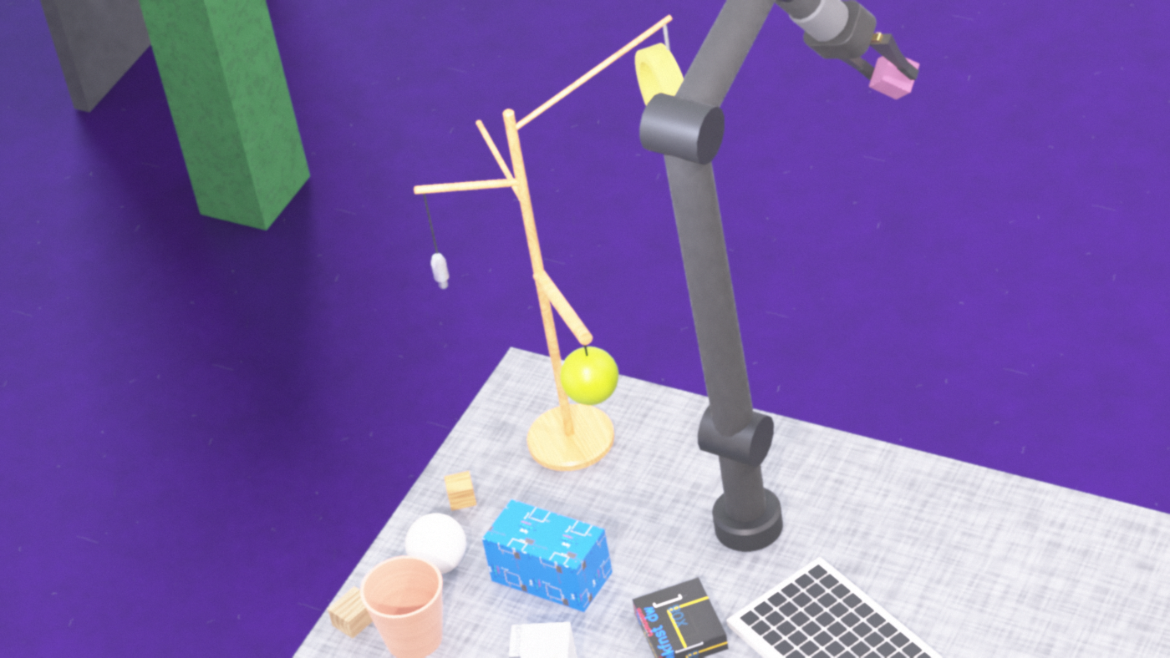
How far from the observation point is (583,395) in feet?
10.510

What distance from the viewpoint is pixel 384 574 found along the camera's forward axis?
326.9 cm

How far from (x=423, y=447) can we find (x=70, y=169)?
98.6 centimetres

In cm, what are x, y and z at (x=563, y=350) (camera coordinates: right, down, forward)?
(-3.3, 3.3, 468.1)

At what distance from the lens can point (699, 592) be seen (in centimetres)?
325.1

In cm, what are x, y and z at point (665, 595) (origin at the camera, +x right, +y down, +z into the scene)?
(8.6, 28.6, 325.4)

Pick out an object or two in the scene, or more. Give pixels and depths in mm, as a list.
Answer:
- box (680,621): 3224 mm
- block (349,614): 3293 mm

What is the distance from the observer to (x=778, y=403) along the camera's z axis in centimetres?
453.3

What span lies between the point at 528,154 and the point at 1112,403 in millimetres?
1125

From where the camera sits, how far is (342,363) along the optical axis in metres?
4.725

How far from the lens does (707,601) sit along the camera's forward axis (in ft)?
10.629

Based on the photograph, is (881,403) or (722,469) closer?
(722,469)

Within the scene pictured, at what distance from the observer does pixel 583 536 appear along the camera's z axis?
3272 millimetres

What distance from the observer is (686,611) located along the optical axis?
127.29 inches

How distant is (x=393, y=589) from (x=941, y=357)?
149.5cm

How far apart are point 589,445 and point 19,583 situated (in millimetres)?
1339

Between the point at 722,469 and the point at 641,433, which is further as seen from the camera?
the point at 641,433
